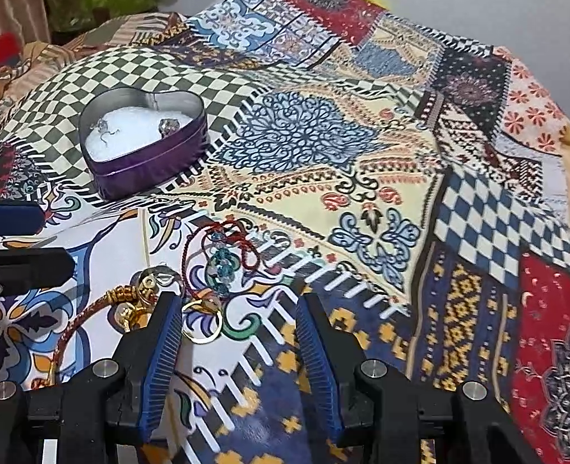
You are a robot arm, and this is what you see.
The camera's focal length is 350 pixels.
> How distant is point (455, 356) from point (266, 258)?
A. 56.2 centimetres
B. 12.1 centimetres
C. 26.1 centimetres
B. 12.1 centimetres
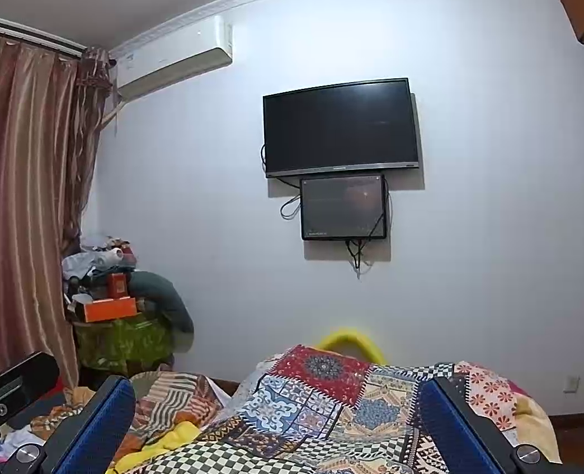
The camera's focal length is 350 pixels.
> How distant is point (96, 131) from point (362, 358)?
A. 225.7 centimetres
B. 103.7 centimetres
A. 225.7 centimetres
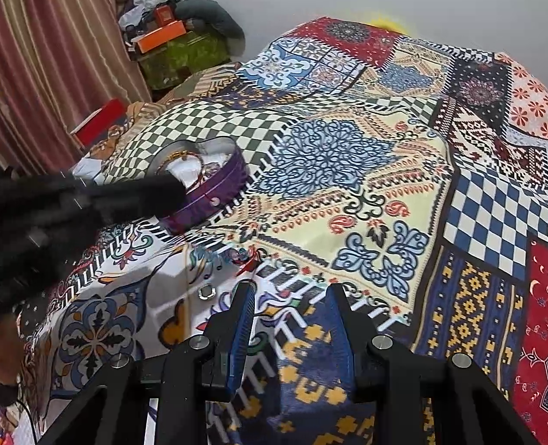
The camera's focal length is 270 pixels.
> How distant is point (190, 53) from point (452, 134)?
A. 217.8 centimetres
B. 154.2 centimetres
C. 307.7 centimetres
B. 154.2 centimetres
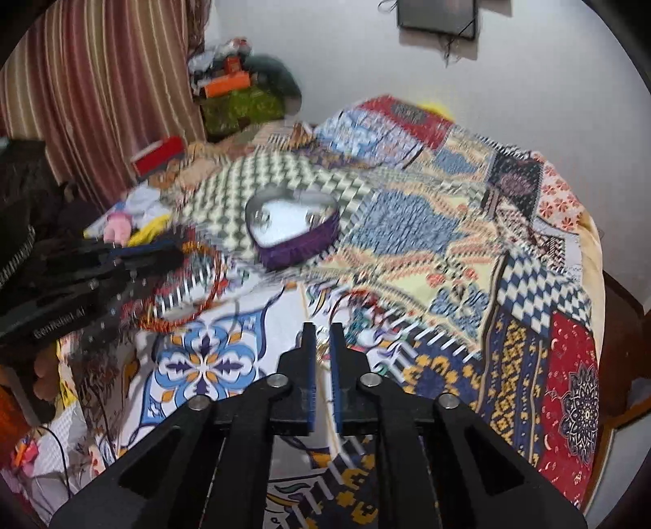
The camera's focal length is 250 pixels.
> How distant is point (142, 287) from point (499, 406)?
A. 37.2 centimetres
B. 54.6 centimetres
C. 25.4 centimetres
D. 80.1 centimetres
C. 25.4 centimetres
